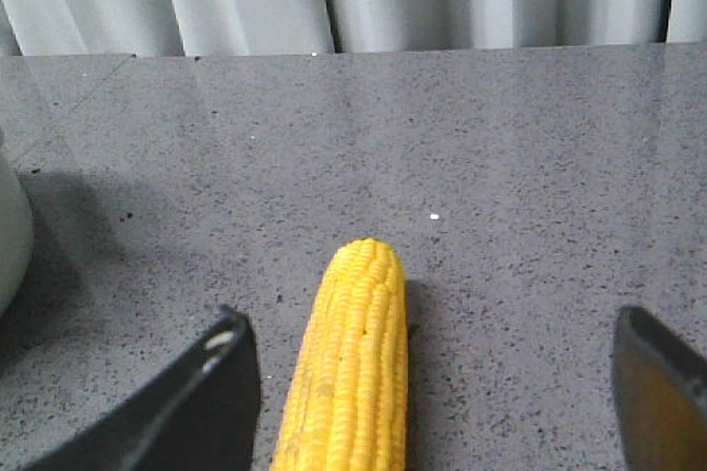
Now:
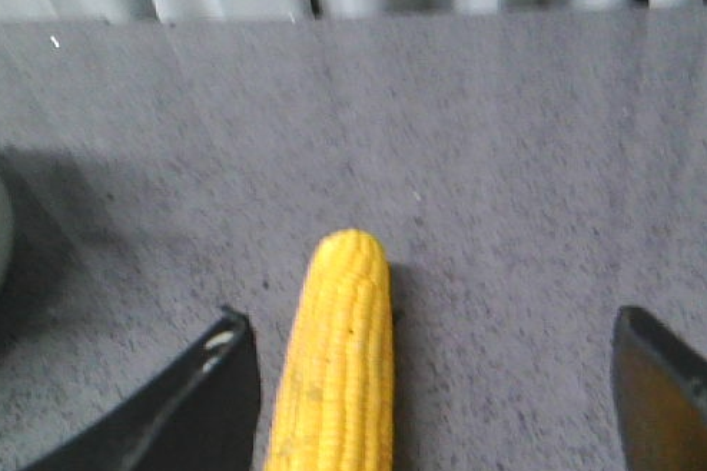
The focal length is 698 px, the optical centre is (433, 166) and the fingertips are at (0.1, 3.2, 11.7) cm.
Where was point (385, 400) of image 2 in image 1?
[398, 402]
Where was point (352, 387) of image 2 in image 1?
[365, 384]
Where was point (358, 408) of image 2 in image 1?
[370, 405]
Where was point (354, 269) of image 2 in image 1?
[369, 274]
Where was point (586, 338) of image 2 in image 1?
[608, 355]
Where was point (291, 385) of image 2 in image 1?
[301, 383]
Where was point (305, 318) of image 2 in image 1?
[318, 320]
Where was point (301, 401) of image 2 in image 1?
[311, 397]
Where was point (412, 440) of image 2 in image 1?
[426, 451]
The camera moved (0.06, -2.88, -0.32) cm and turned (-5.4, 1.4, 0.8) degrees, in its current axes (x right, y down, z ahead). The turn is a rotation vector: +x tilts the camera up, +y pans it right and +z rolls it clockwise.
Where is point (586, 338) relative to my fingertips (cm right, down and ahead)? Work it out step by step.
Same point in image 1: (608, 355)
Lens distortion: small
With the camera's turn undone = (608, 355) rotated by (5.4, -1.4, -0.8) degrees = (589, 283)
Shift in y = 283 - 338 = -55 px
Pixels from centre = 283 - 166 = 117 px
Depth = (focal length × move down - pixels from centre × move ahead) / shift = (698 × (-2.88) - 117 × (-0.32)) / (-55) = (-2010.24 - (-37.44)) / (-55) = -1972.8 / (-55) = 35.9 cm
Right of the camera = (x - centre x) × depth / focal length = (586 - 433) × 35.9 / 698 = 7.9 cm
Down from the camera = (y - centre y) × depth / focal length = (338 - 166) × 35.9 / 698 = 8.8 cm
Offset = (right, down, depth) - fingertips = (7.9, 8.8, 35.9) - (0.1, 3.2, 11.7) = (7.8, 5.6, 24.2) cm
If I closed now, would that point be between the fingertips? no
